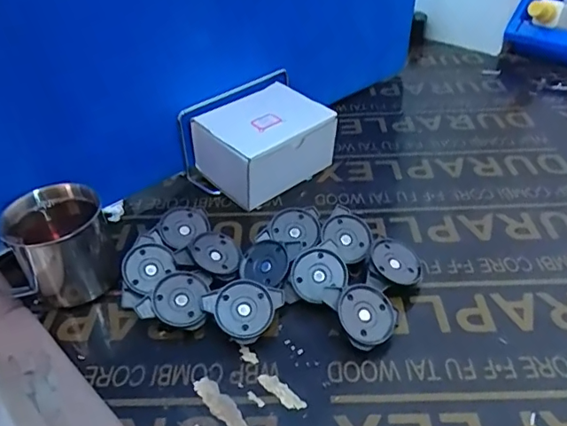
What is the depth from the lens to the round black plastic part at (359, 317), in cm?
36.7
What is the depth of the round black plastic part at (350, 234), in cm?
42.7
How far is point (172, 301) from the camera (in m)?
0.378
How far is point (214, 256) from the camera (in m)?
0.412
